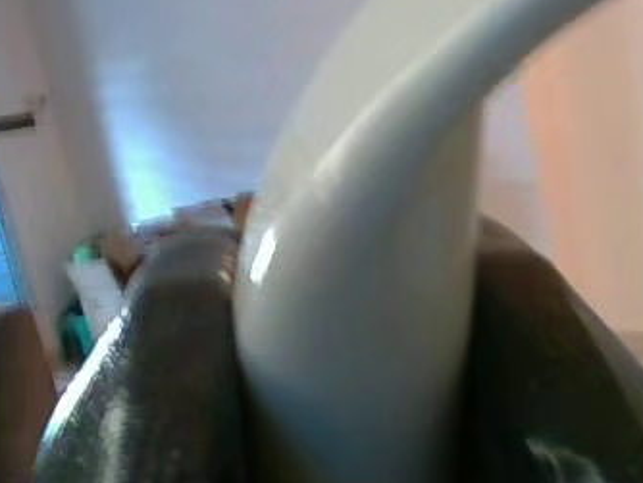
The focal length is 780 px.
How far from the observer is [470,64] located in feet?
0.255

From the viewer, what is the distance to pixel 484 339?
2.64 inches

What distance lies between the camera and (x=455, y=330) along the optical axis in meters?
0.064

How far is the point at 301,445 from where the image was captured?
0.065 meters

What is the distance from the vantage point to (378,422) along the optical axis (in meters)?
0.064

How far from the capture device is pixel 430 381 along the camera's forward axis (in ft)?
0.210

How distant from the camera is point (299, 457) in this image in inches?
2.57

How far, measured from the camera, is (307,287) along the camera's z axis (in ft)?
0.198

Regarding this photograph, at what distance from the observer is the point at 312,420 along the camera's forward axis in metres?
0.064
